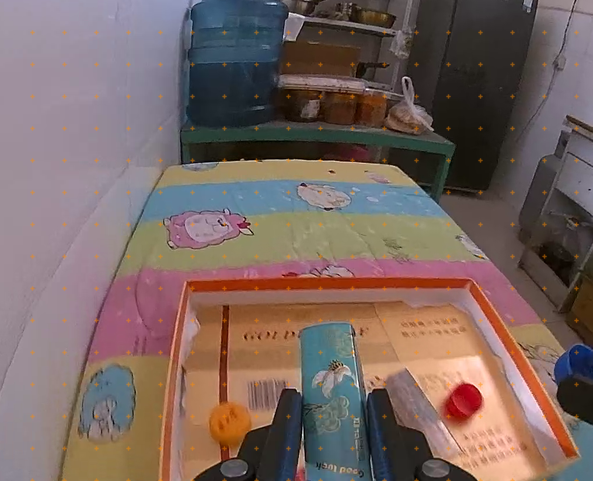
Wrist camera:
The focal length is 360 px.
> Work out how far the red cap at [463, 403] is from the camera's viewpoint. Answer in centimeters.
24.8
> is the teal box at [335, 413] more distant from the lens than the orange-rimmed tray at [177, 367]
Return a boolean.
False
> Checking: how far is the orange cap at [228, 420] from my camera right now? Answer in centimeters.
21.9
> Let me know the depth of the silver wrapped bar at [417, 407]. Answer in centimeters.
22.9
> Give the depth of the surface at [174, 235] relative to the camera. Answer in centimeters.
46.0
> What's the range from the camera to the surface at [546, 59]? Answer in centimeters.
165.1
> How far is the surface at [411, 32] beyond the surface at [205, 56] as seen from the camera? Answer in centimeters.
90.2
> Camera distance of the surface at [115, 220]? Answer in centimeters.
41.5
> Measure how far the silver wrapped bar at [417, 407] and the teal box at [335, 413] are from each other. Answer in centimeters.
15.3
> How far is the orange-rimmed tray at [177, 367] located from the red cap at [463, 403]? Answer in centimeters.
23.3
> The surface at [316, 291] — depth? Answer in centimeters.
34.5
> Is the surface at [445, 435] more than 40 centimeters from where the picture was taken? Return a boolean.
False
